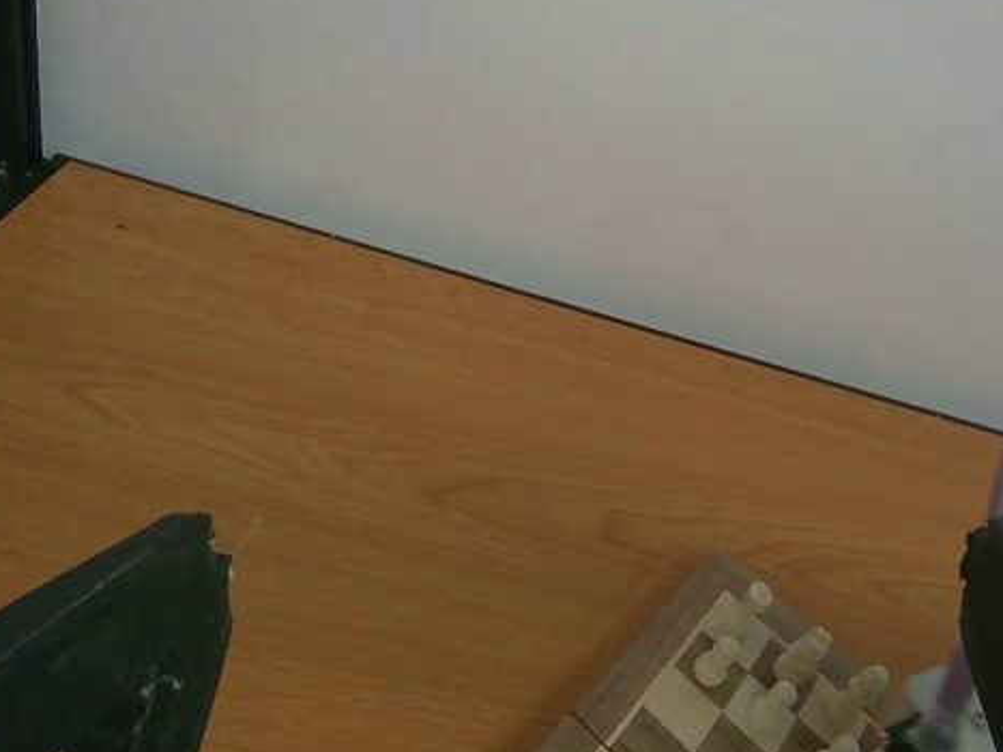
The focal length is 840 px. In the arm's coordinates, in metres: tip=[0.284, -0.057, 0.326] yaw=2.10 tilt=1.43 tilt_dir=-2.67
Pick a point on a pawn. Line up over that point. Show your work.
Pawn: pixel (772, 712)
Where the gripper would land: below the image
Offset right in the image ≈ 0.191 m
Offset up in the image ≈ 0.158 m
Image right, in the arm's axes = (cos(yaw), sin(yaw)) = (cos(2.10), sin(2.10)) = (-0.505, 0.863)
Image up, in the arm's axes = (-sin(yaw), cos(yaw)) = (-0.863, -0.505)
Move = offset right × image right + offset up × image up = 0.191 × (-0.505, 0.863) + 0.158 × (-0.863, -0.505) = (-0.233, 0.085) m
New position = tip + move = (0.284, -0.057) + (-0.233, 0.085) = (0.051, 0.028) m
Distance to move = √((-0.233)² + 0.085²) = 0.248 m
Lined up before the move (within 0.02 m)? 0.248 ≥ 0.02, so no
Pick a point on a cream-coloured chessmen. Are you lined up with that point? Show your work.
Cream-coloured chessmen: pixel (709, 669)
Where the gripper would land: below the image
Offset right in the image ≈ 0.163 m
Offset up in the image ≈ 0.178 m
Image right, in the arm's axes = (cos(yaw), sin(yaw)) = (cos(2.10), sin(2.10)) = (-0.505, 0.863)
Image up, in the arm's axes = (-sin(yaw), cos(yaw)) = (-0.863, -0.505)
Move = offset right × image right + offset up × image up = 0.163 × (-0.505, 0.863) + 0.178 × (-0.863, -0.505) = (-0.236, 0.051) m
New position = tip + move = (0.284, -0.057) + (-0.236, 0.051) = (0.048, -0.006) m
Distance to move = √((-0.236)² + 0.051²) = 0.241 m
Lined up (within 0.02 m)? 0.241 ≥ 0.02, so no
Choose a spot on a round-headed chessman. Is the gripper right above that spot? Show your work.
Round-headed chessman: pixel (862, 692)
Where the gripper would land: below the image
Offset right in the image ≈ 0.235 m
Offset up in the image ≈ 0.168 m
Image right, in the arm's axes = (cos(yaw), sin(yaw)) = (cos(2.10), sin(2.10)) = (-0.505, 0.863)
Image up, in the arm's axes = (-sin(yaw), cos(yaw)) = (-0.863, -0.505)
Move = offset right × image right + offset up × image up = 0.235 × (-0.505, 0.863) + 0.168 × (-0.863, -0.505) = (-0.264, 0.118) m
New position = tip + move = (0.284, -0.057) + (-0.264, 0.118) = (0.020, 0.061) m
Distance to move = √((-0.264)² + 0.118²) = 0.289 m
Lined up (within 0.02 m)? 0.289 ≥ 0.02, so no
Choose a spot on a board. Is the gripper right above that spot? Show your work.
Board: pixel (647, 722)
Where the gripper would land: below the image
Offset right in the image ≈ 0.132 m
Offset up in the image ≈ 0.149 m
Image right, in the arm's axes = (cos(yaw), sin(yaw)) = (cos(2.10), sin(2.10)) = (-0.505, 0.863)
Image up, in the arm's axes = (-sin(yaw), cos(yaw)) = (-0.863, -0.505)
Move = offset right × image right + offset up × image up = 0.132 × (-0.505, 0.863) + 0.149 × (-0.863, -0.505) = (-0.195, 0.039) m
New position = tip + move = (0.284, -0.057) + (-0.195, 0.039) = (0.089, -0.018) m
Distance to move = √((-0.195)² + 0.039²) = 0.199 m
Lined up (within 0.02 m)? 0.199 ≥ 0.02, so no
